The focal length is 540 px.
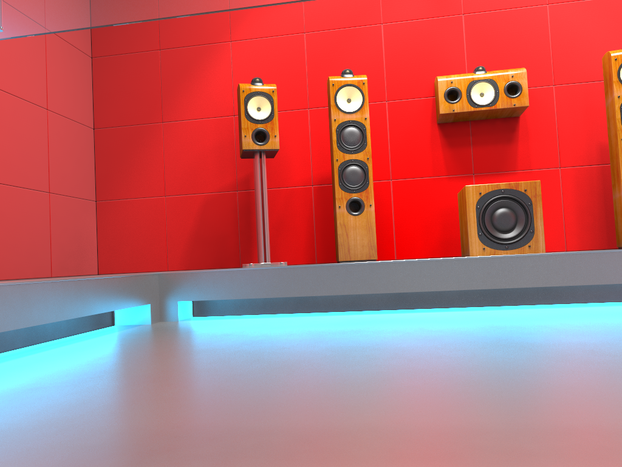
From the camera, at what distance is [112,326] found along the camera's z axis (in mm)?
2620

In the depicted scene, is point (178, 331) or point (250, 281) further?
point (250, 281)

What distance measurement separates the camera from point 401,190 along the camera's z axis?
3.36 m

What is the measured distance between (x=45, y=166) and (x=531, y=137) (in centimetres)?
290

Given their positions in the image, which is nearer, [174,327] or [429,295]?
[174,327]

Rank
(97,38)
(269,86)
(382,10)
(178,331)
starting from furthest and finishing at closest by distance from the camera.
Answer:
(97,38)
(382,10)
(269,86)
(178,331)

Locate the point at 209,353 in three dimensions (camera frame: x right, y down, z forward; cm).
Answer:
(-31, 37, 167)

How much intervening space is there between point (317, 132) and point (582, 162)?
5.27 feet

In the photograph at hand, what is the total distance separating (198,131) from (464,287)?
6.71 feet

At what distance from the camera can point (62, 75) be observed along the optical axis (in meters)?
3.38

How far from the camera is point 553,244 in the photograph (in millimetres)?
3205

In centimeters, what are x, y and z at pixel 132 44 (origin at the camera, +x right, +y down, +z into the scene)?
(-123, -129, 369)

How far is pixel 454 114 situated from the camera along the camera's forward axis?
123 inches

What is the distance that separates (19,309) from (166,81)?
2287 millimetres

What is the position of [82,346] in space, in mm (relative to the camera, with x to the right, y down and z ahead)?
(-840, 414, 1979)

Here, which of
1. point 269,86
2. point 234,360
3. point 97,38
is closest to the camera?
point 234,360

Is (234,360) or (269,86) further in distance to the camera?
(269,86)

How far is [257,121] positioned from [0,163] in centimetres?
135

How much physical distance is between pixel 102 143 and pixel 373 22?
78.0 inches

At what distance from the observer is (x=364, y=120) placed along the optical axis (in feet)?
9.43

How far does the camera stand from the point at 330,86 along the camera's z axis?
2881 mm

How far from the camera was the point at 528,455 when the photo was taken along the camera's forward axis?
0.71 metres

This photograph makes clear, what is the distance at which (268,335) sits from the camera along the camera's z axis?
202 cm
